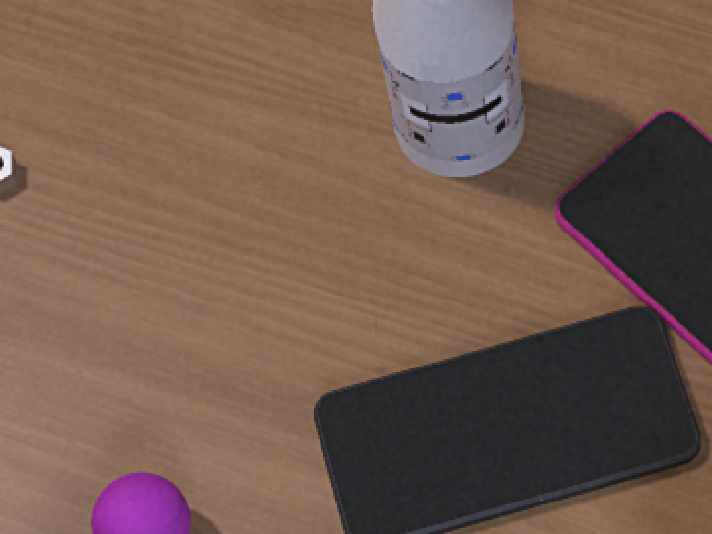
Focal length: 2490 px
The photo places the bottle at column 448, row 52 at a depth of 99.3 cm.
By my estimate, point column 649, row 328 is 102.6 cm from the camera.
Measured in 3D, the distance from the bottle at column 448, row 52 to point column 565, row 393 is 14.8 cm.
